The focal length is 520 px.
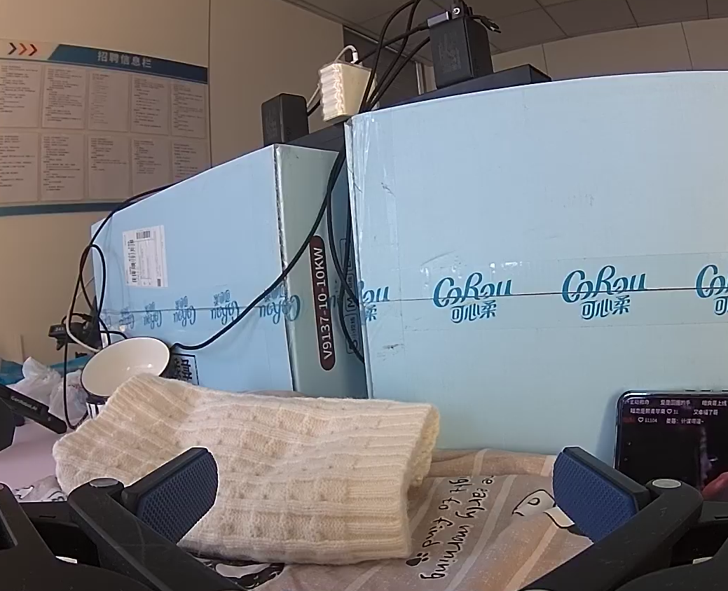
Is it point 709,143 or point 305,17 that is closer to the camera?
point 709,143

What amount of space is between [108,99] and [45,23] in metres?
0.500

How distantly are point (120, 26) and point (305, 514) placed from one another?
2.572 m

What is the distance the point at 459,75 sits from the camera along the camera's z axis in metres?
0.398

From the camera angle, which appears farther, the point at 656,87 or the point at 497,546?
the point at 656,87

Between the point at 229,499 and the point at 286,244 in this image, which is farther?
the point at 286,244

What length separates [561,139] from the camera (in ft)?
0.998

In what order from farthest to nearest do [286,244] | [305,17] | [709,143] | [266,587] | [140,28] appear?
[305,17], [140,28], [286,244], [709,143], [266,587]

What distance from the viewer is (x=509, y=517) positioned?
261 mm

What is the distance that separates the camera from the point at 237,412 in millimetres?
330

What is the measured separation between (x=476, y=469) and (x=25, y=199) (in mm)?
2099

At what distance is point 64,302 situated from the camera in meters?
1.898

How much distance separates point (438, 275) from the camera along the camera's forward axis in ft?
1.143

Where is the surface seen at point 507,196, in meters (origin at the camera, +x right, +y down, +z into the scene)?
(0.091, -0.064, 0.323)

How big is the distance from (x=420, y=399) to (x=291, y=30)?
316.1 cm

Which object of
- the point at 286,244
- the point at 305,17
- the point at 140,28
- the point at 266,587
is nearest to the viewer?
the point at 266,587

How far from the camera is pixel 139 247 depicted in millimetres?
617

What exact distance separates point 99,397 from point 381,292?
34.3 cm

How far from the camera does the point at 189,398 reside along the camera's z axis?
363 mm

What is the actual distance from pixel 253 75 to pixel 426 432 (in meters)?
2.856

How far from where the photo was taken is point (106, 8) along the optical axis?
6.569 ft

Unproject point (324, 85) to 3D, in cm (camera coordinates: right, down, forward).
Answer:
(-3.9, -20.2, 47.6)

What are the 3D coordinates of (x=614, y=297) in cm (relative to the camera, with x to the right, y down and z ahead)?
(15.3, 0.0, 29.5)
